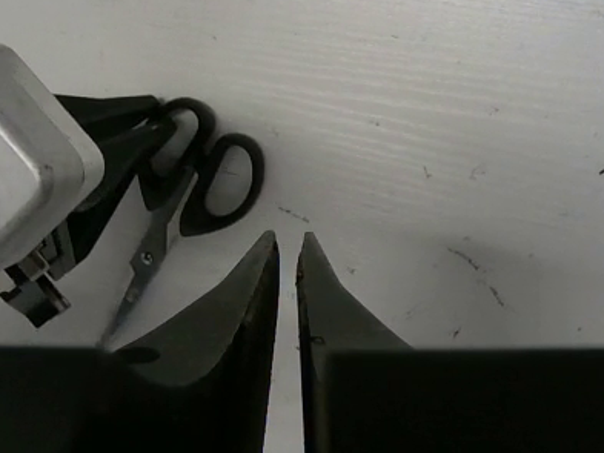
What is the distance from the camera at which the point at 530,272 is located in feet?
0.845

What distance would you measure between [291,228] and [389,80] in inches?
3.26

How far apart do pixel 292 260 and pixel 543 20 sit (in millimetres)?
163

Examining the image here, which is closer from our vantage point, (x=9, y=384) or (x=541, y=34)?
(x=9, y=384)

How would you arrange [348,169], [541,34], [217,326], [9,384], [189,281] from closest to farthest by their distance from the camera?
1. [9,384]
2. [217,326]
3. [541,34]
4. [348,169]
5. [189,281]

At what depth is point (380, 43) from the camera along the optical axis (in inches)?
9.73

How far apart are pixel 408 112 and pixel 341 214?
55 millimetres

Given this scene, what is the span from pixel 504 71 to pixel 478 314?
0.107m

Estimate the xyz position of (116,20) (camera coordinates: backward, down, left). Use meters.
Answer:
(-0.281, -0.098, 0.089)

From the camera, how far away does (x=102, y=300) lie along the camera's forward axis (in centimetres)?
33.3

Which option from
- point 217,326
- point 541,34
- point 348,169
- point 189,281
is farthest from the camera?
point 189,281

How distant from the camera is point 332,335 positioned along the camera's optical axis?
86 mm

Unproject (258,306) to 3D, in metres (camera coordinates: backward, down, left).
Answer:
(-0.103, 0.013, 0.007)

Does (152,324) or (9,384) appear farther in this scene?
(152,324)

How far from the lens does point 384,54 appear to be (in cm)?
24.8

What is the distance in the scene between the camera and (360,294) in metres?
0.285

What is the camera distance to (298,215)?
28.3cm

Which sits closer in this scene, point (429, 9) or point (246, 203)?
point (429, 9)

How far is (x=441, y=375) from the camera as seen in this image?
34 millimetres

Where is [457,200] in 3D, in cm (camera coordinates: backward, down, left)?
(-25.8, -1.1, -6.7)

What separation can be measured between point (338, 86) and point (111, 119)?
9.7cm

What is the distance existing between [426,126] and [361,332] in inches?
7.02

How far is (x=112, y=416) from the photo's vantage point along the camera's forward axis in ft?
0.117
